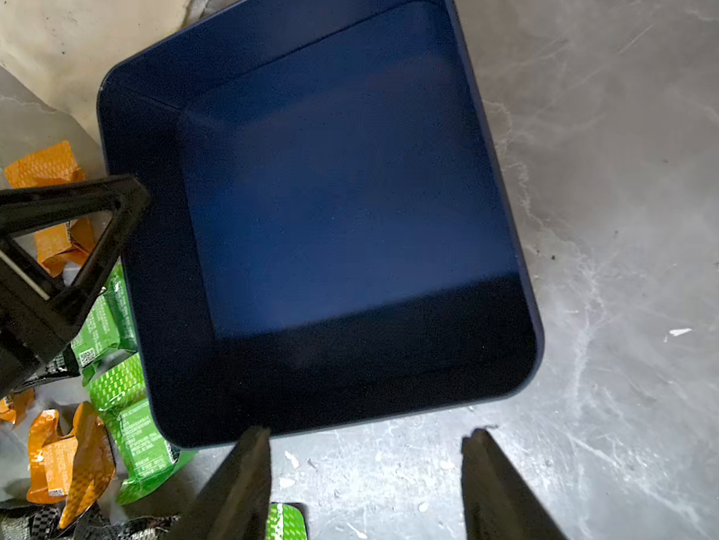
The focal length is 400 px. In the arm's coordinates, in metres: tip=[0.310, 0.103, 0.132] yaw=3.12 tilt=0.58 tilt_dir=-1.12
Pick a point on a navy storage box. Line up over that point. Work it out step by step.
Navy storage box: pixel (329, 275)
Going straight down, the gripper lands at: (424, 333)
Gap right in the picture ≈ -0.054 m
Gap up in the picture ≈ 0.028 m
Picture right, in the arm's axes = (cos(yaw), sin(yaw)) = (cos(3.12), sin(3.12)) = (-1.000, 0.022)
Picture up, in the arm's axes = (-sin(yaw), cos(yaw)) = (-0.022, -1.000)
Move = gap right × picture right + gap up × picture up = -0.054 × (-1.000, 0.022) + 0.028 × (-0.022, -1.000) = (0.053, -0.029) m
Goal = tip + move = (0.310, 0.103) + (0.053, -0.029) = (0.363, 0.074) m
Distance to move = √(0.053² + (-0.029)²) = 0.060 m
Lined up before moving (within 0.02 m)? 0.060 ≥ 0.02, so no
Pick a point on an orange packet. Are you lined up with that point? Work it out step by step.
Orange packet: pixel (68, 460)
Going straight down, the gripper lands at: (424, 333)
Gap right in the picture ≈ -0.234 m
Gap up in the picture ≈ -0.092 m
Picture right, in the arm's axes = (cos(yaw), sin(yaw)) = (cos(3.12), sin(3.12)) = (-1.000, 0.022)
Picture up, in the arm's axes = (-sin(yaw), cos(yaw)) = (-0.022, -1.000)
Move = gap right × picture right + gap up × picture up = -0.234 × (-1.000, 0.022) + (-0.092) × (-0.022, -1.000) = (0.236, 0.087) m
Goal = tip + move = (0.310, 0.103) + (0.236, 0.087) = (0.546, 0.190) m
Distance to move = √(0.236² + 0.087²) = 0.252 m
Lined up (within 0.02 m)? 0.252 ≥ 0.02, so no
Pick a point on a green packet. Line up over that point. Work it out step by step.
Green packet: pixel (152, 458)
Going straight down, the gripper lands at: (424, 333)
Gap right in the picture ≈ -0.170 m
Gap up in the picture ≈ -0.084 m
Picture right, in the arm's axes = (cos(yaw), sin(yaw)) = (cos(3.12), sin(3.12)) = (-1.000, 0.022)
Picture up, in the arm's axes = (-sin(yaw), cos(yaw)) = (-0.022, -1.000)
Move = gap right × picture right + gap up × picture up = -0.170 × (-1.000, 0.022) + (-0.084) × (-0.022, -1.000) = (0.172, 0.080) m
Goal = tip + move = (0.310, 0.103) + (0.172, 0.080) = (0.482, 0.183) m
Distance to move = √(0.172² + 0.080²) = 0.190 m
Lined up before moving (within 0.02 m)? 0.190 ≥ 0.02, so no
